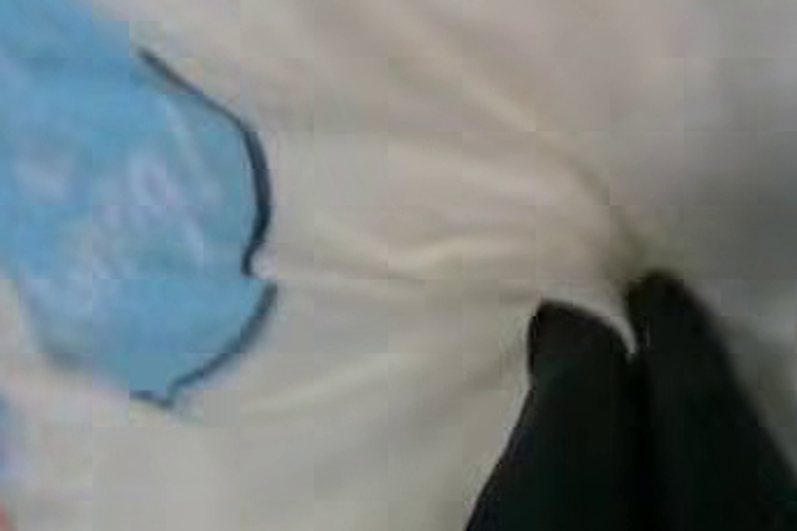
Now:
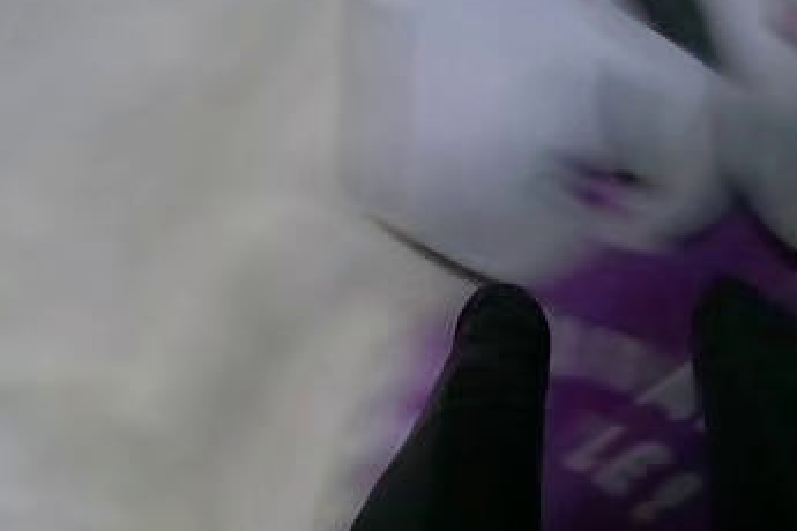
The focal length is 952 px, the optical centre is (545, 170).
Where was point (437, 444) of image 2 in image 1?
on the gripper
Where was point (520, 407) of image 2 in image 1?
on the gripper
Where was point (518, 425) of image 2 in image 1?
on the gripper
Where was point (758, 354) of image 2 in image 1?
on the gripper
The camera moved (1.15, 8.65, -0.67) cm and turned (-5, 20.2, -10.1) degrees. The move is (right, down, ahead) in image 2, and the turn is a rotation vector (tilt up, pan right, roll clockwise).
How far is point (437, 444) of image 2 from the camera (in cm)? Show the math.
In image 1: it moves with the camera, so can't triangulate
Estimated depth ≈ 7.4 cm
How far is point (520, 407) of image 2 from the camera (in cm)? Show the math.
In image 1: it moves with the camera, so can't triangulate
Estimated depth ≈ 8.0 cm
